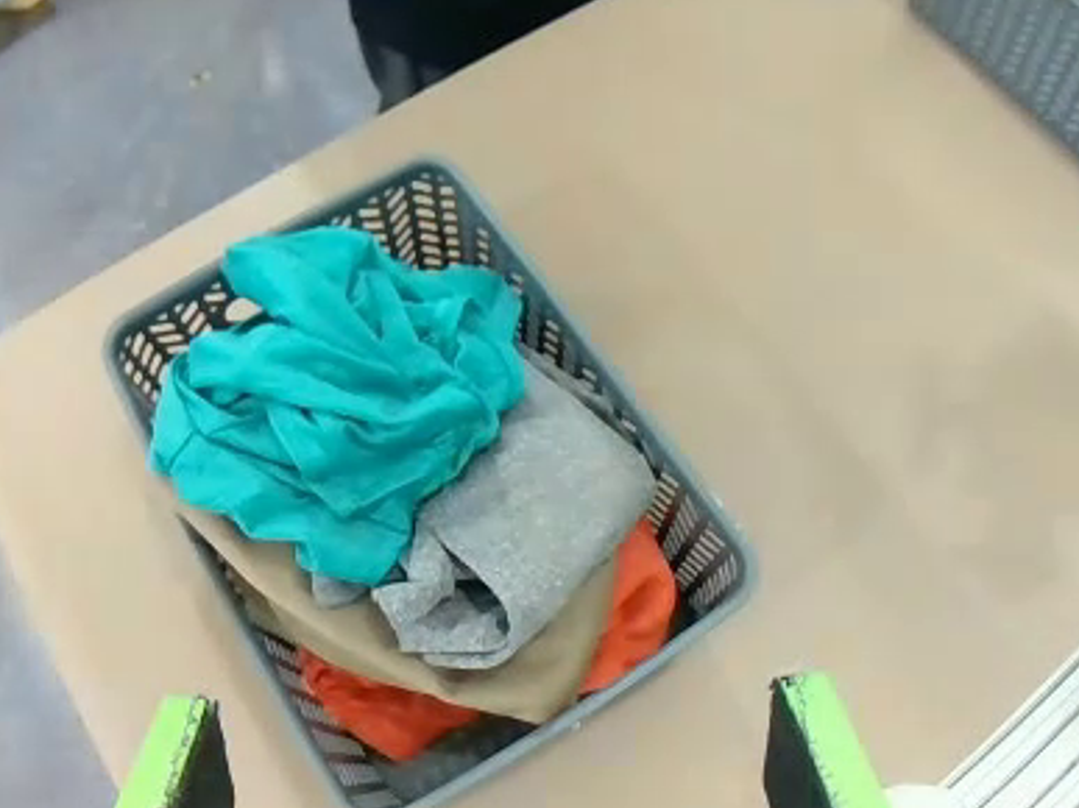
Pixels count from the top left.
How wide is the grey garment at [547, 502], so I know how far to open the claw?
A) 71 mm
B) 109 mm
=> A
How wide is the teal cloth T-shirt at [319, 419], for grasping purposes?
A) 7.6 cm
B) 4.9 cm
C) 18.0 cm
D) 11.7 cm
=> D
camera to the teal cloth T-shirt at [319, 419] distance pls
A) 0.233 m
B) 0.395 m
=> B
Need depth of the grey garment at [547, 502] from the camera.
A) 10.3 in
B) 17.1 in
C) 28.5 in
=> B
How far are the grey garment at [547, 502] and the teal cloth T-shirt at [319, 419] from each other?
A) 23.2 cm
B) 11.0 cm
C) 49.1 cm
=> B
